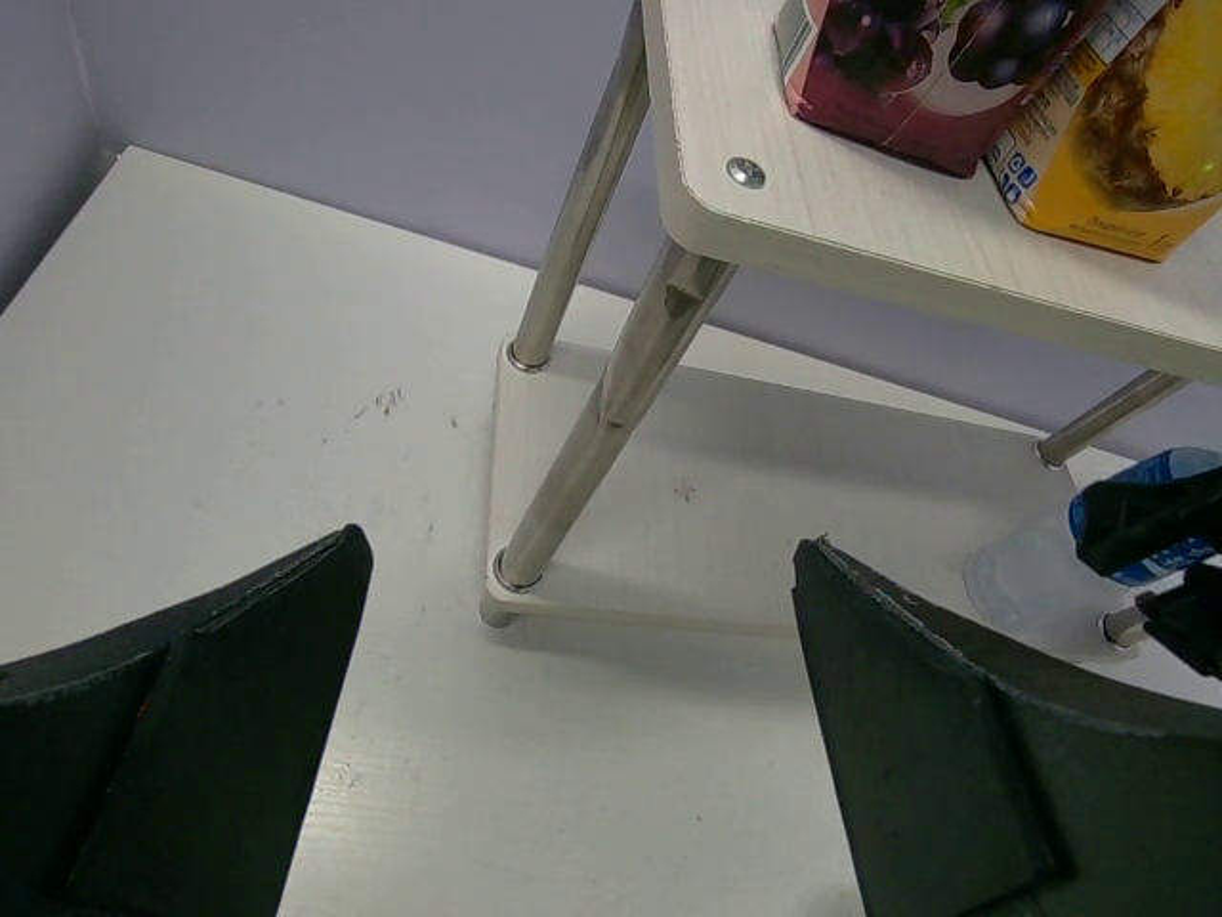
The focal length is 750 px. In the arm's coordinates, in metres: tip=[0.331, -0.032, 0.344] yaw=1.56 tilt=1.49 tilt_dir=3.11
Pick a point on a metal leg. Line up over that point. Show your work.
Metal leg: at (625, 100)
Spot straight below the gripper: (399, 815)
Error right in the picture ≈ 0.029 m
Error up in the picture ≈ 0.271 m
Picture right, in the arm's axes = (cos(yaw), sin(yaw)) = (cos(1.56), sin(1.56)) = (0.011, 1.000)
Picture up, in the arm's axes = (-sin(yaw), cos(yaw)) = (-1.000, 0.011)
Move = error right * picture right + error up * picture up = 0.029 * (0.011, 1.000) + 0.271 * (-1.000, 0.011) = (-0.271, 0.032) m
Target = tip + move = (0.331, -0.032) + (-0.271, 0.032) = (0.060, 0.000) m
Distance to move = sqrt((-0.271)^2 + 0.032^2) = 0.273 m
Lined up already (within 0.02 m)? 0.273 >= 0.02, so no
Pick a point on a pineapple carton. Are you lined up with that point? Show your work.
Pineapple carton: at (1110, 161)
Spot straight below the gripper: (399, 815)
Error right in the picture ≈ 0.149 m
Error up in the picture ≈ 0.136 m
Picture right, in the arm's axes = (cos(yaw), sin(yaw)) = (cos(1.56), sin(1.56)) = (0.011, 1.000)
Picture up, in the arm's axes = (-sin(yaw), cos(yaw)) = (-1.000, 0.011)
Move = error right * picture right + error up * picture up = 0.149 * (0.011, 1.000) + 0.136 * (-1.000, 0.011) = (-0.134, 0.150) m
Target = tip + move = (0.331, -0.032) + (-0.134, 0.150) = (0.197, 0.118) m
Distance to move = sqrt((-0.134)^2 + 0.150^2) = 0.201 m
Lined up (within 0.02 m)? 0.201 >= 0.02, so no
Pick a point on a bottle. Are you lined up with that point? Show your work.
Bottle: at (1028, 583)
Spot straight below the gripper: (399, 815)
Error right in the picture ≈ 0.370 m
Error up in the picture ≈ 0.148 m
Picture right, in the arm's axes = (cos(yaw), sin(yaw)) = (cos(1.56), sin(1.56)) = (0.011, 1.000)
Picture up, in the arm's axes = (-sin(yaw), cos(yaw)) = (-1.000, 0.011)
Move = error right * picture right + error up * picture up = 0.370 * (0.011, 1.000) + 0.148 * (-1.000, 0.011) = (-0.144, 0.372) m
Target = tip + move = (0.331, -0.032) + (-0.144, 0.372) = (0.187, 0.340) m
Distance to move = sqrt((-0.144)^2 + 0.372^2) = 0.399 m
Lined up (within 0.02 m)? 0.399 >= 0.02, so no
